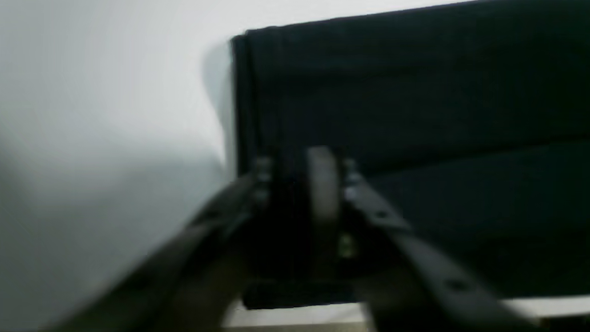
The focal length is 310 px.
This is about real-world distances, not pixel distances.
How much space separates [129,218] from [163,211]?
23 mm

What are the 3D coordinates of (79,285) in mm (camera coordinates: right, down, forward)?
(-139, 77, 200)

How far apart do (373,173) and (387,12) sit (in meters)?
0.092

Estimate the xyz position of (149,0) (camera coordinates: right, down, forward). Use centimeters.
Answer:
(-8.7, -9.9, 18.8)

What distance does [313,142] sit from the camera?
0.536 ft

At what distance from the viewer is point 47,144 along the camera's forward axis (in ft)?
0.649

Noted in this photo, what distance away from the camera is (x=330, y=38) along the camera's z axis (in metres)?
0.177

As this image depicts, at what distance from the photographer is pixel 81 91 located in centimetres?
19.4

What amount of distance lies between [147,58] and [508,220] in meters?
0.224

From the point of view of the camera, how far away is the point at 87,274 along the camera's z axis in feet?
0.652

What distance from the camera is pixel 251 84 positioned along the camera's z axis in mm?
178

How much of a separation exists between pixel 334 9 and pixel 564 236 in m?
0.179

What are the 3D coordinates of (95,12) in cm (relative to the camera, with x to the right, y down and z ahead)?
(-12.2, -9.4, 19.1)

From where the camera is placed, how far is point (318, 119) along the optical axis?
16.4 cm

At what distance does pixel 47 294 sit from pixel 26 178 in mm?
77

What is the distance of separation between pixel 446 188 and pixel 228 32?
150 mm

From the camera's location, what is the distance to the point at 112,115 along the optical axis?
192 millimetres

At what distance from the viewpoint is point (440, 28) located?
0.572ft
